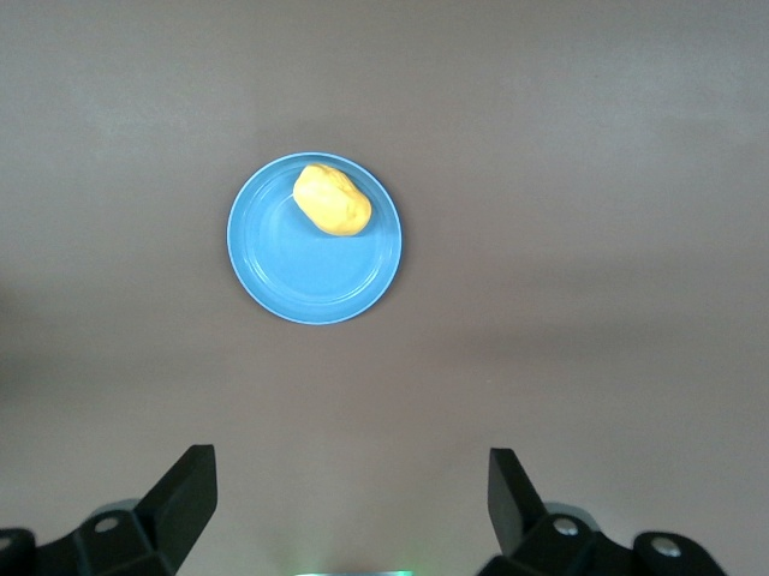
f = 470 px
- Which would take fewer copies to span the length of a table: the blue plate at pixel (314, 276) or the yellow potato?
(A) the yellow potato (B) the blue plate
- B
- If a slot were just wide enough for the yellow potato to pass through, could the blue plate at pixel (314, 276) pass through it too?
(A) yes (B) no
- B
